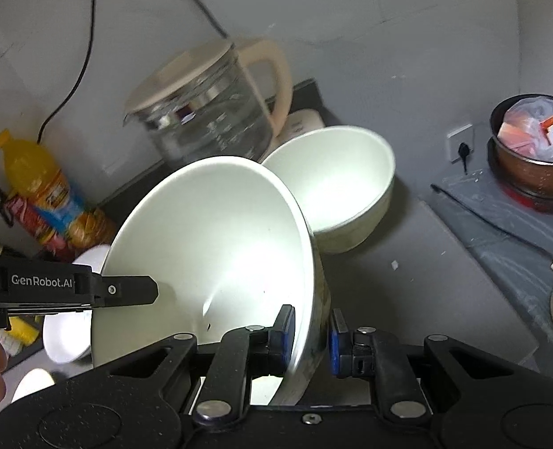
Straight-line distance, the surface at (155, 243) to the surface at (176, 305): 4 cm.
The range from the camera to the surface at (385, 4) is 46 cm.
The distance between the lens and the surface at (241, 32) is 44 cm.
Between the surface at (182, 308) and the surface at (318, 162), the object deeper in the scene is the surface at (318, 162).
The distance from the surface at (182, 308) to the surface at (241, 32) is 42 cm.
The surface at (155, 243) sits 19 cm from the camera.
The surface at (318, 162) lies at a distance from the surface at (208, 276) of about 22 cm.
